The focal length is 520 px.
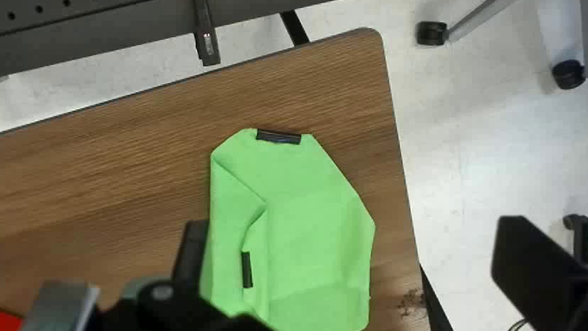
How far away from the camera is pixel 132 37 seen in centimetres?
50.2

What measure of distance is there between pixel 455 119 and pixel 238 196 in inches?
35.54

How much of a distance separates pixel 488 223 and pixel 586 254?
289 millimetres

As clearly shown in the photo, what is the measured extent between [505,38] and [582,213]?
0.56 metres

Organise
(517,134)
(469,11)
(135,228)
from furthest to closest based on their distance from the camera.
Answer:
(517,134) → (469,11) → (135,228)

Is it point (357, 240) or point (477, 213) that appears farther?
point (477, 213)

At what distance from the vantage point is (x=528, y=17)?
4.216 ft

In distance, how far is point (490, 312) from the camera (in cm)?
154.7

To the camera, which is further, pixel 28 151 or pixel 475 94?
pixel 475 94

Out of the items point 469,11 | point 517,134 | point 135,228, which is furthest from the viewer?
point 517,134

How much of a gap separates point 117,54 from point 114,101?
68.1 cm

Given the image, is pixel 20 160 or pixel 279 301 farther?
pixel 279 301

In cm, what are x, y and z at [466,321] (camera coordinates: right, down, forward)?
(50.3, 45.7, 154.1)

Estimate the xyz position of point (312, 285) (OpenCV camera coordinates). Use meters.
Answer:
(0.022, 0.144, 0.624)

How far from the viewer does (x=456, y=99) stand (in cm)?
131.9

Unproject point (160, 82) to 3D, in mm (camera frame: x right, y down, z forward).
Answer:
(-304, -189, 1182)

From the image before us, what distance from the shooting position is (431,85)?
129.6 centimetres

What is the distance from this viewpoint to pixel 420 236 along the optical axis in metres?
1.42

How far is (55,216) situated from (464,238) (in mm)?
1160

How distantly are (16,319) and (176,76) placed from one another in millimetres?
721

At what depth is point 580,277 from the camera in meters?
0.12

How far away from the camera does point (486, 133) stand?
4.466ft

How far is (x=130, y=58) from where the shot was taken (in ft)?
3.79
